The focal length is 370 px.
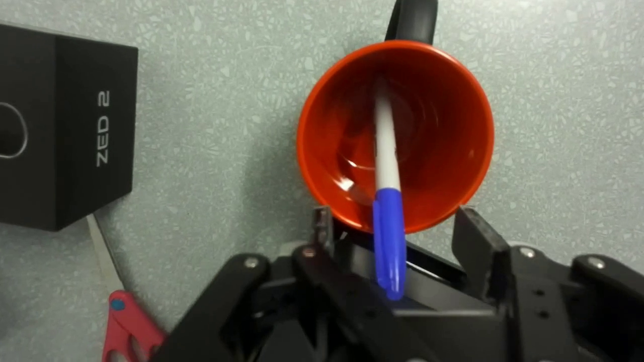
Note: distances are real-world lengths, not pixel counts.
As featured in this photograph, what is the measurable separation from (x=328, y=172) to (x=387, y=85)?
0.06m

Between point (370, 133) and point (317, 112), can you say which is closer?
point (317, 112)

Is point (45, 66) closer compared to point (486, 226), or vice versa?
point (486, 226)

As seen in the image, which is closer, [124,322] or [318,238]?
[318,238]

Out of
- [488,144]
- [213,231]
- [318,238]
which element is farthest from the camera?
[213,231]

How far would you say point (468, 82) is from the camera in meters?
0.16

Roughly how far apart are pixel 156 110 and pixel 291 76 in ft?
0.32

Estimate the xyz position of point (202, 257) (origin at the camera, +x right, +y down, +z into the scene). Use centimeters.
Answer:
(-9.2, 5.7, 28.2)

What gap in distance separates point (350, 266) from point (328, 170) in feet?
0.18

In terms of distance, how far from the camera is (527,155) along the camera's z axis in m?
0.25

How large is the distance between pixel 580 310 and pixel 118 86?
25.5 cm

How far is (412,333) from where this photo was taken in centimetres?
7.8

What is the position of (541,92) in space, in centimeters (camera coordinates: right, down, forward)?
(14.1, -5.8, 24.0)

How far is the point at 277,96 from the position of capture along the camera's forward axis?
24.8 centimetres

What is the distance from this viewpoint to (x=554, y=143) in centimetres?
24.8

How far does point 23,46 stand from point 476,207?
0.27 meters

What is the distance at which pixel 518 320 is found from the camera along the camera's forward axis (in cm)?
8.3

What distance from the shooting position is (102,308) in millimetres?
297

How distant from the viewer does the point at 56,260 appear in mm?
287

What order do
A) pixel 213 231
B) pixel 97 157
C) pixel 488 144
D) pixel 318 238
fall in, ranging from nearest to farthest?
pixel 318 238 < pixel 488 144 < pixel 97 157 < pixel 213 231

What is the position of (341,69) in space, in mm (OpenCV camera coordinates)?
(8, -50, 164)

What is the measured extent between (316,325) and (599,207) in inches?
9.74

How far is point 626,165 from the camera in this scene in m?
0.25
